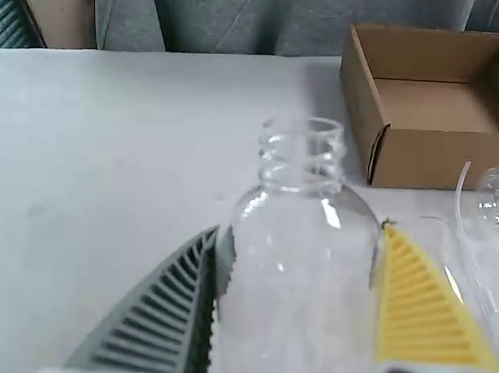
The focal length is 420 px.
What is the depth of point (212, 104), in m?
0.391
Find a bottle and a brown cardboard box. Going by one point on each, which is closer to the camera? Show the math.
Bottle: pixel (296, 251), depth ≈ 11.4 cm
Brown cardboard box: pixel (439, 100), depth ≈ 42.4 cm
Compare the depths: 11.4 < 42.4
Closer: bottle
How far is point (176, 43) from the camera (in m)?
0.487
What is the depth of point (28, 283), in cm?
23.3
